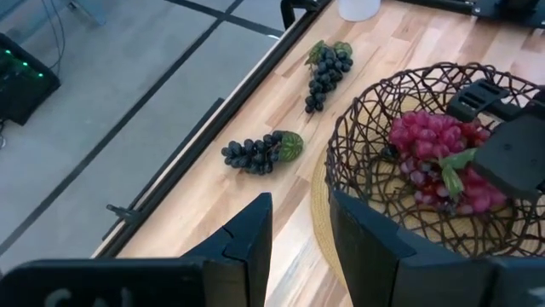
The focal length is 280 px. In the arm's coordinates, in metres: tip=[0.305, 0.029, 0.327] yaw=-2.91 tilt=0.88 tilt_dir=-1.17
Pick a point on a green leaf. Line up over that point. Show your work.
Green leaf: at (292, 141)
Going straight down, the gripper lands at: (329, 281)
Offset right in the picture ≈ -0.041 m
Offset up in the picture ≈ 0.220 m
Picture right, in the arm's axes = (cos(yaw), sin(yaw)) = (cos(-2.91), sin(-2.91)) = (-0.973, -0.230)
Picture up, in the arm's axes = (-sin(yaw), cos(yaw)) = (0.230, -0.973)
Move = offset right * picture right + offset up * picture up = -0.041 * (-0.973, -0.230) + 0.220 * (0.230, -0.973) = (0.090, -0.205) m
Goal = tip + move = (0.305, 0.029) + (0.090, -0.205) = (0.395, -0.176) m
Distance to move = sqrt(0.090^2 + (-0.205)^2) = 0.224 m
Lined up already (within 0.02 m)? 0.224 >= 0.02, so no
